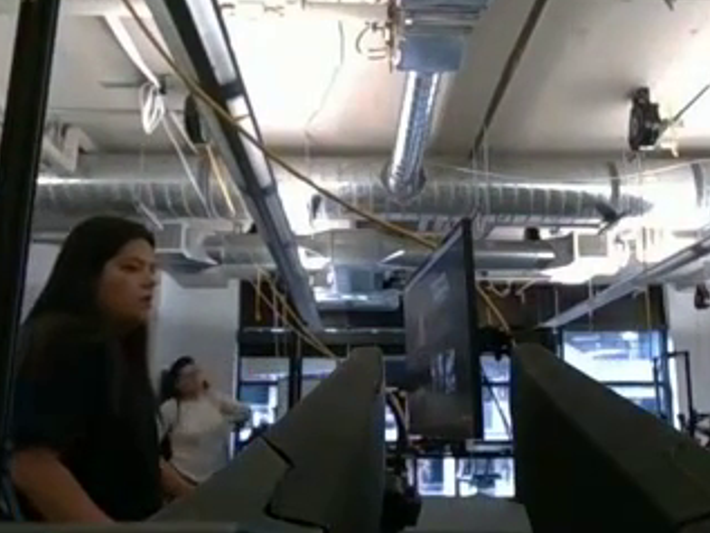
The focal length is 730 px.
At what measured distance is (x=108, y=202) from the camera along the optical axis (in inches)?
180.67

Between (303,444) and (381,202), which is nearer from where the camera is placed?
(303,444)

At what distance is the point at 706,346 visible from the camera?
523.2cm

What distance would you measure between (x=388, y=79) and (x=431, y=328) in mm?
2362

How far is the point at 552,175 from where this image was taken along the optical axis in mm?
4102

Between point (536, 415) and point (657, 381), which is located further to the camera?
point (657, 381)

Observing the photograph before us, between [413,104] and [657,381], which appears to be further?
[657,381]

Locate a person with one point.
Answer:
(90, 390)

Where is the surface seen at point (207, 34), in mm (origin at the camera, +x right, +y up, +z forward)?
(-431, 681, 2130)

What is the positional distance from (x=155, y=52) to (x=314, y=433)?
3534 mm

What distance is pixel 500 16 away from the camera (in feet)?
10.022

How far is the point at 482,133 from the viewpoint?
3.983 metres

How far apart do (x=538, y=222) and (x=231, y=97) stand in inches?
91.66

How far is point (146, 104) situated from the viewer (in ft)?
11.739

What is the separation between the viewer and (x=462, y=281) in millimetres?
1167

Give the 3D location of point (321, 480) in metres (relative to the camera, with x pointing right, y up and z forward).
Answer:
(-0.003, -0.019, 0.066)

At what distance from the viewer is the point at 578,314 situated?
5255 millimetres

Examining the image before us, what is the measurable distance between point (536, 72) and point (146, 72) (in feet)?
6.044
